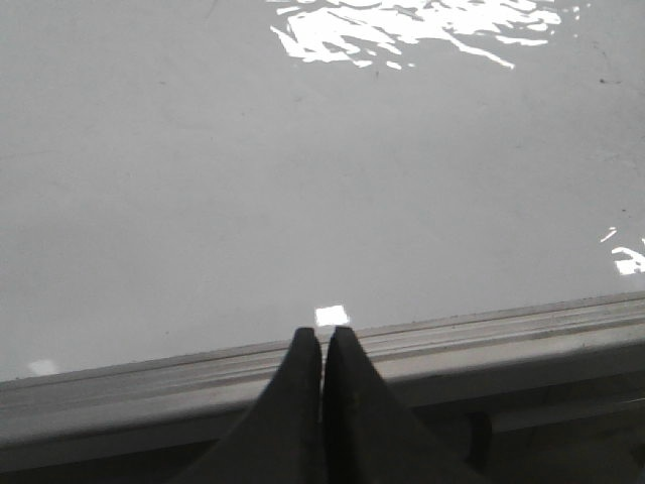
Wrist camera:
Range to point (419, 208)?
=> 18.2 centimeters
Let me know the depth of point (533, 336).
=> 17.6 centimeters
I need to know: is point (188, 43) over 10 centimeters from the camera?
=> Yes
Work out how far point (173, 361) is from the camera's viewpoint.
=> 16.8 centimeters
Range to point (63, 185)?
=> 17.1 centimeters
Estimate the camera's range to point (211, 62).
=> 18.0 centimeters
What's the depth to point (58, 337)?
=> 16.5 centimeters
